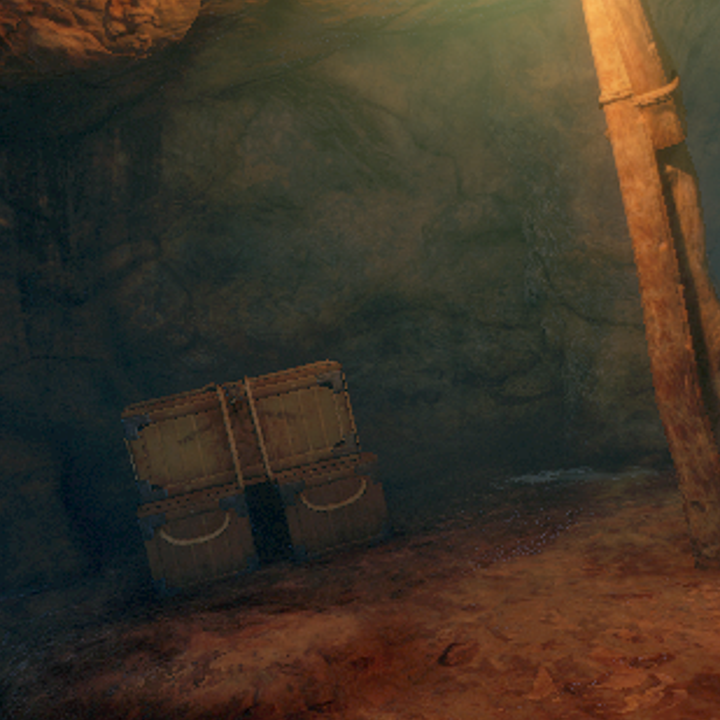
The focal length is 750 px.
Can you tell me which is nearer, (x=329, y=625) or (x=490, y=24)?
(x=329, y=625)

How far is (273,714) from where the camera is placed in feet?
12.5

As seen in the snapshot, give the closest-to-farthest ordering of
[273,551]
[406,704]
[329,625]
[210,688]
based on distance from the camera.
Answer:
[406,704] < [210,688] < [329,625] < [273,551]

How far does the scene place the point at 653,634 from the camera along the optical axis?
12.9 ft

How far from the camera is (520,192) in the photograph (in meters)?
9.84

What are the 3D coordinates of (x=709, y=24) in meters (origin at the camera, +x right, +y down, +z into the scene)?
(4.13, -4.03, 10.04)

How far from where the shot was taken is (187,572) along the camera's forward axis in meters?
6.46

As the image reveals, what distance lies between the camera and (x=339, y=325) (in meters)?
10.4

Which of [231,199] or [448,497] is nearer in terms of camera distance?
[448,497]

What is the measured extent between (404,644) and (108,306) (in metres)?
7.37

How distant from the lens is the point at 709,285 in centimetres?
487

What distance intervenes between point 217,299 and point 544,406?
181 inches

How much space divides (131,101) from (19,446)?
172 inches

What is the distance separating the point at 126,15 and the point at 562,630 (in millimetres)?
4935

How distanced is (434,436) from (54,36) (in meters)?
6.83

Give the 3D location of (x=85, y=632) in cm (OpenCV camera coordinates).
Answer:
(-215, 213, 544)

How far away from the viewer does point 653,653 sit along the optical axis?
376 cm

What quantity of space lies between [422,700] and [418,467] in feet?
21.5

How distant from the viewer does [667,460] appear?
821 cm

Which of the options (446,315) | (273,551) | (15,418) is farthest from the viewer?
(446,315)

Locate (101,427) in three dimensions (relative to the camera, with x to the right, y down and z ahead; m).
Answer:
(-3.70, 0.97, 10.13)

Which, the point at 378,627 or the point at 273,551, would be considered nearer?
the point at 378,627

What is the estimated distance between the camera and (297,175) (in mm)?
9990
